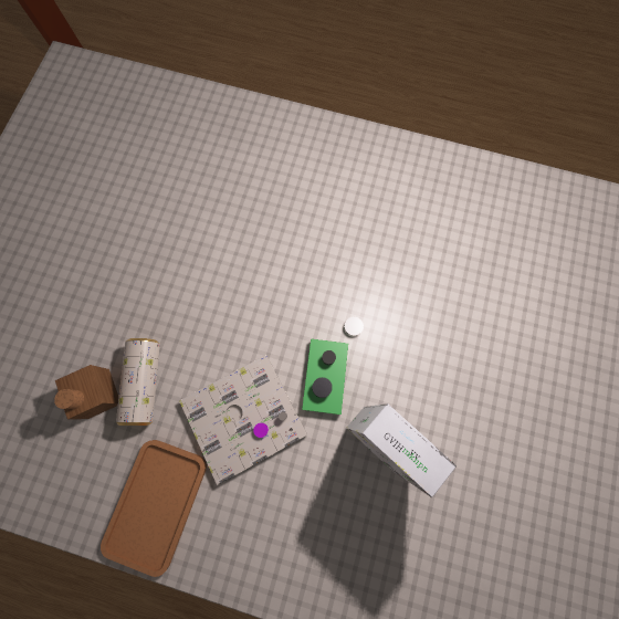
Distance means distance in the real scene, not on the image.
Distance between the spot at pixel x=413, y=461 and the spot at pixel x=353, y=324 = 28.4 cm
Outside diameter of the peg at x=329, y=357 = 2.2 cm
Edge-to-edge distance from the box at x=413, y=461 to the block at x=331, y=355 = 2.0 cm
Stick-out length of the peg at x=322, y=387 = 2.0 cm
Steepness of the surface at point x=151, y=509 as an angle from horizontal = 0°
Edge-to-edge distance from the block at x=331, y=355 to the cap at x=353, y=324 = 1.7 cm
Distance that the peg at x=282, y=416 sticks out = 2.0 cm
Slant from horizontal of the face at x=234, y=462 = 0°
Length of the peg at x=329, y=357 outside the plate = 2.0 cm
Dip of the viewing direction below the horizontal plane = 76°
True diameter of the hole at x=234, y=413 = 2.7 cm
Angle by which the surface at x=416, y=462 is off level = 0°
